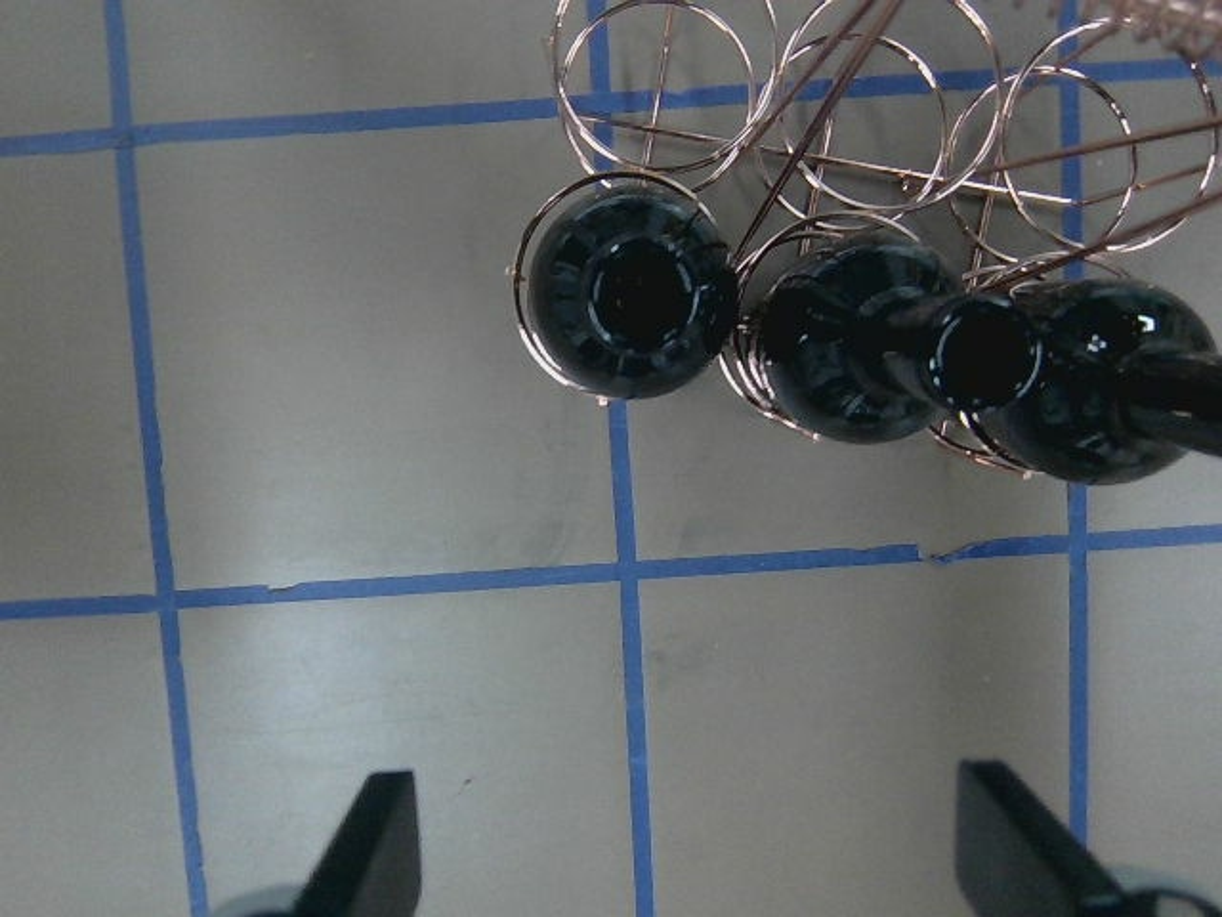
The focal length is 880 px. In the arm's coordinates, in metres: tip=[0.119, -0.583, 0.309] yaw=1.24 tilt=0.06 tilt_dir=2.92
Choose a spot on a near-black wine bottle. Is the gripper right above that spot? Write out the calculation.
Near-black wine bottle: pixel (1127, 392)
Where the gripper would land: (644, 548)
Error right in the picture ≈ 0.142 m
Error up in the picture ≈ 0.073 m
Picture right, in the arm's axes = (cos(yaw), sin(yaw)) = (cos(1.24), sin(1.24)) = (0.325, 0.946)
Picture up, in the arm's axes = (-sin(yaw), cos(yaw)) = (-0.946, 0.325)
Move = error right × picture right + error up × picture up = 0.142 × (0.325, 0.946) + 0.073 × (-0.946, 0.325) = (-0.023, 0.158) m
New position = tip + move = (0.119, -0.583) + (-0.023, 0.158) = (0.096, -0.425) m
Distance to move = √((-0.023)² + 0.158²) = 0.160 m
Lined up (within 0.02 m)? 0.160 ≥ 0.02, so no
